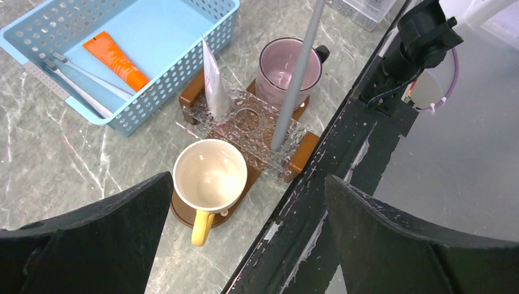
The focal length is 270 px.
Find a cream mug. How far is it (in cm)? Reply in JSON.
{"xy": [210, 177], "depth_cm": 38.5}
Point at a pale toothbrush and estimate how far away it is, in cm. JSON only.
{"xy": [87, 76], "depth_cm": 44.2}
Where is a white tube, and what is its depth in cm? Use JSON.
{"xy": [215, 82], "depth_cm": 29.1}
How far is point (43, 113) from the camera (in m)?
0.418
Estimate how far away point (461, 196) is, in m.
0.459
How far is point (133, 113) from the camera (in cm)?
38.6
